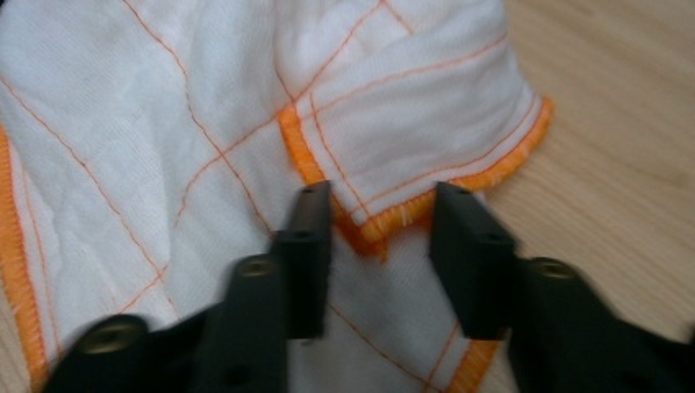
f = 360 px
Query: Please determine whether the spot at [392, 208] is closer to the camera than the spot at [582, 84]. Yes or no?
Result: yes
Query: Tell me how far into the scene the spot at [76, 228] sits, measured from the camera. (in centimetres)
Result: 9.8
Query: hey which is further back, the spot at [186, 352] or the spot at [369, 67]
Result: spot at [369, 67]
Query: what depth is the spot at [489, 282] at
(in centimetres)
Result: 7.3
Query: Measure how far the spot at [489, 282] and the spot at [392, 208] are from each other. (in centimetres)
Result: 3.4
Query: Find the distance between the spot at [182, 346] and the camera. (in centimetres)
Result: 6.2
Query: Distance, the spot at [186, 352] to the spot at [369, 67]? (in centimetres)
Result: 8.9
